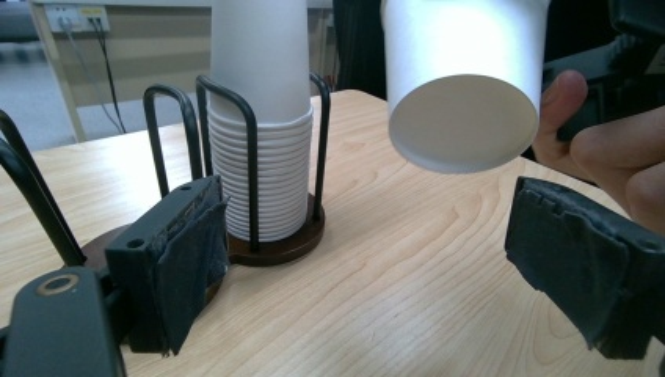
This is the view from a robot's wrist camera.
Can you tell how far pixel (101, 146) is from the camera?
Depth: 40.0 cm.

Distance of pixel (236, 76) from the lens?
Somewhere near 20.7 cm.

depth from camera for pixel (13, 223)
It's 28.0 cm away.

